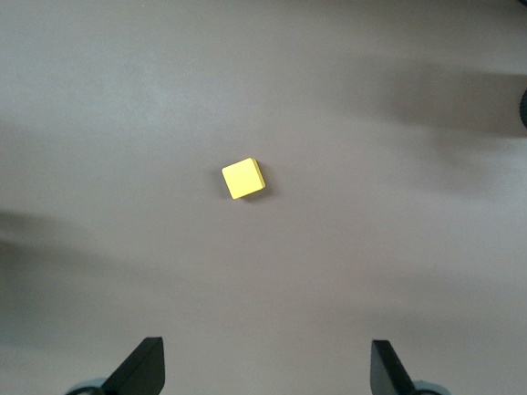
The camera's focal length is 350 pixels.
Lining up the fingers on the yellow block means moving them 6.1cm to the left and 8.0cm up.
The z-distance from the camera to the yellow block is 53.0cm.
